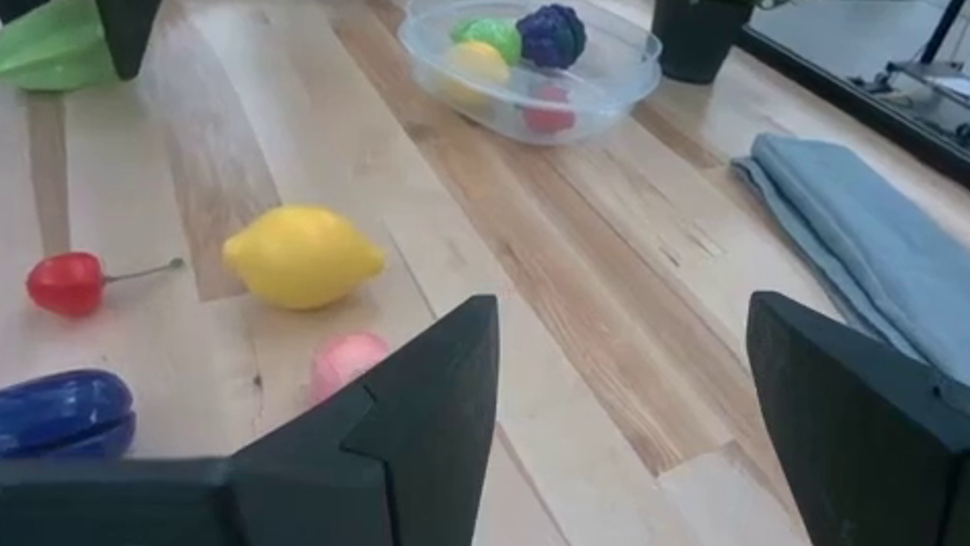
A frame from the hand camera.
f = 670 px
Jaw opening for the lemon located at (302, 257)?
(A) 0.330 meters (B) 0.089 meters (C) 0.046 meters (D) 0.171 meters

(C)

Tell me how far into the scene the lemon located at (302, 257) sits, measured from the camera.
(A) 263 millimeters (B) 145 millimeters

(A)

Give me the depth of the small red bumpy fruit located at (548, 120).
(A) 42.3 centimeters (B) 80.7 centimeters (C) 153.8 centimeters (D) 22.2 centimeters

(A)

